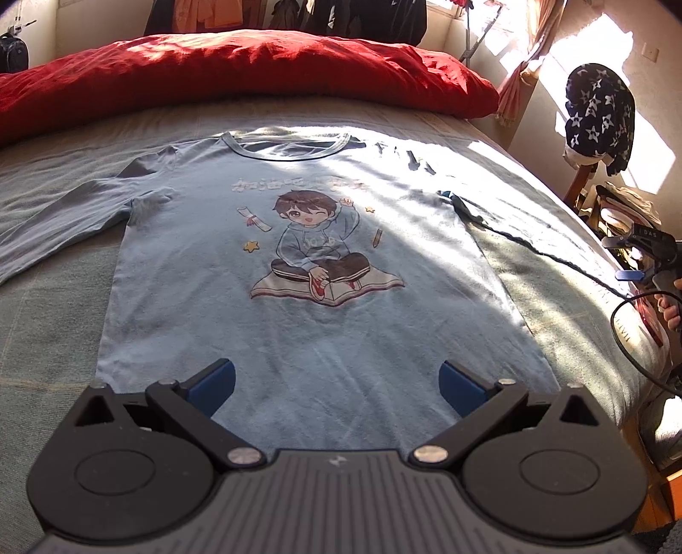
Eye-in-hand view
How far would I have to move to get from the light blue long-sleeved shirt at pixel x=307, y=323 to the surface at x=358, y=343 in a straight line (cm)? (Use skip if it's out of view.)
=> 4.0 centimeters
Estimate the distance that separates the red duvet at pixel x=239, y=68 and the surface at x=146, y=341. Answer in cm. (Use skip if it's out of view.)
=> 61.0 centimeters
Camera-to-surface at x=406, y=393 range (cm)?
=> 21.0 centimeters
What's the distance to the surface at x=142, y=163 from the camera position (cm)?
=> 35.1 centimeters
